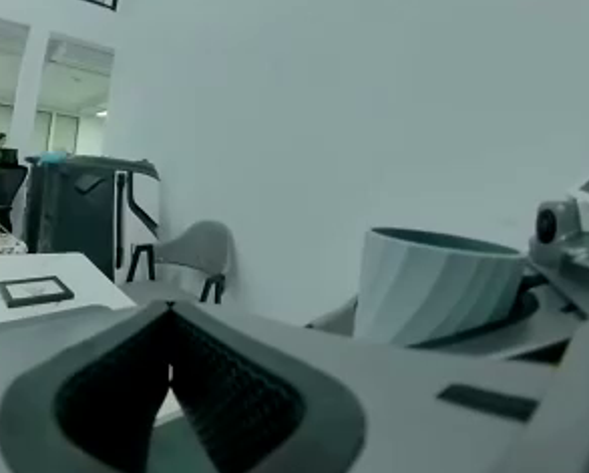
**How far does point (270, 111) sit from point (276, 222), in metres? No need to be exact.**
0.5 m.

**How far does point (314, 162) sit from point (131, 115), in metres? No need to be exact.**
1.8 m.

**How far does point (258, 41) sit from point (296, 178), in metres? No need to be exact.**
0.8 m.

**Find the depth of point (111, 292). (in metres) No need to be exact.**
0.7 m.

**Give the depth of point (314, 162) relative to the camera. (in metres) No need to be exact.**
1.3 m.

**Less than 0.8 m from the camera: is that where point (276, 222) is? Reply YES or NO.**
NO.

